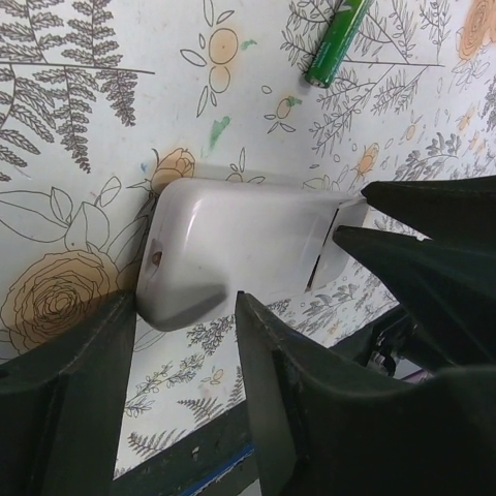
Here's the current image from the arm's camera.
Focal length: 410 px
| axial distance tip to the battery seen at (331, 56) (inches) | 3.0 |
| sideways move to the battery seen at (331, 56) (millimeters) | right 56 |
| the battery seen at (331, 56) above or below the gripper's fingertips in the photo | above |
